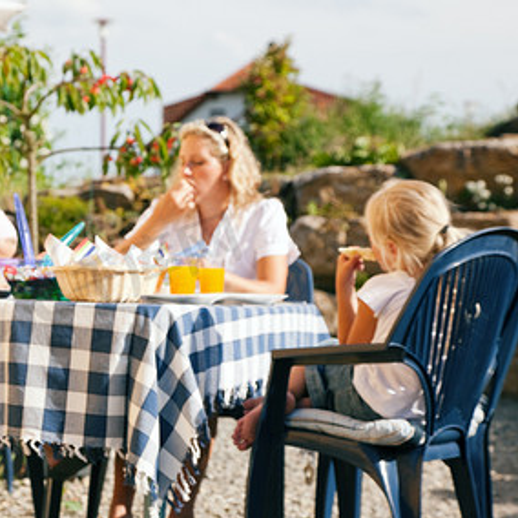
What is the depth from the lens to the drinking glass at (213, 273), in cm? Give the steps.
Opposite edges: (210, 258), (210, 294)
True span parallel to the image plane ≈ 10.9 cm
Span in the image = 294 - 258 = 36 px
Focal length ≈ 1110 px
Depth = focal length × true span / span in the image = 1110 × 10.9 / 36 = 336.1 cm
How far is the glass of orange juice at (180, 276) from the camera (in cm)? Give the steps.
Opposite edges: (182, 261), (182, 294)
True span parallel to the image plane ≈ 10.0 cm
Span in the image = 294 - 261 = 33 px
Depth = focal length × true span / span in the image = 1110 × 10.0 / 33 = 336.4 cm
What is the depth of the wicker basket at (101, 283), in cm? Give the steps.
Opposite edges: (56, 281), (160, 285)
True span parallel to the image plane ≈ 28.7 cm
Span in the image = √((160 - 56)² + (285 - 281)²) = 104 px
Depth = focal length × true span / span in the image = 1110 × 28.7 / 104 = 306.3 cm
